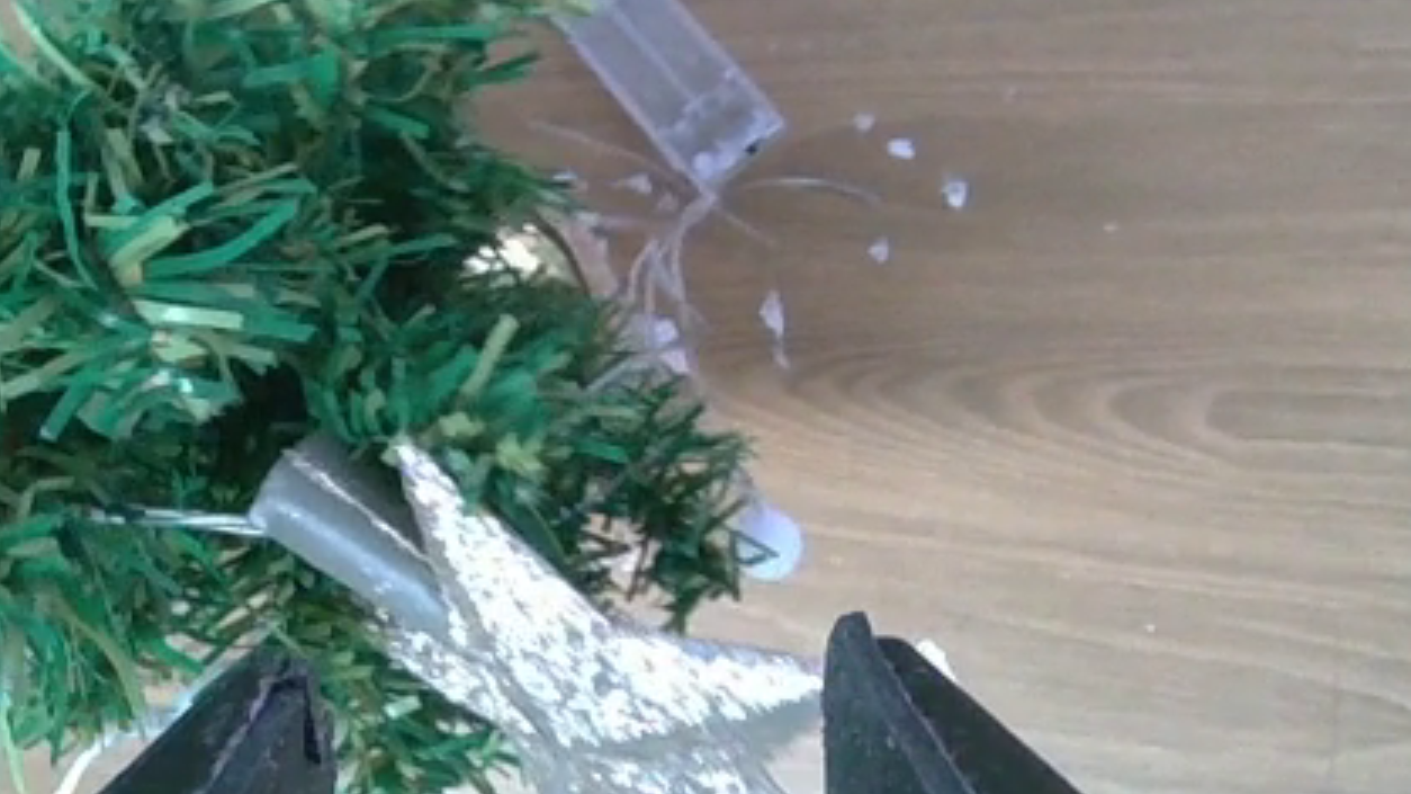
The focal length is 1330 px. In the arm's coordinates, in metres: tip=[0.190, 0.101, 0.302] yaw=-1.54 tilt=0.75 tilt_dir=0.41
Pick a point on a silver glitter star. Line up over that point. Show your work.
Silver glitter star: pixel (612, 701)
Going straight down, the gripper lands at: (777, 653)
Gap right in the image: about -0.026 m
Gap up in the image: about -0.007 m
Image right, in the arm's axes = (cos(yaw), sin(yaw)) = (cos(-1.54), sin(-1.54)) = (0.031, -1.000)
Image up, in the arm's axes = (-sin(yaw), cos(yaw)) = (1.000, 0.031)
Move = gap right * image right + gap up * image up = -0.026 * (0.031, -1.000) + (-0.007) * (1.000, 0.031) = (-0.008, 0.026) m
Target = tip + move = (0.190, 0.101) + (-0.008, 0.026) = (0.182, 0.127) m
Length of the move = sqrt((-0.008)^2 + 0.026^2) = 0.027 m
Lined up already (within 0.02 m)? 0.027 >= 0.02, so no
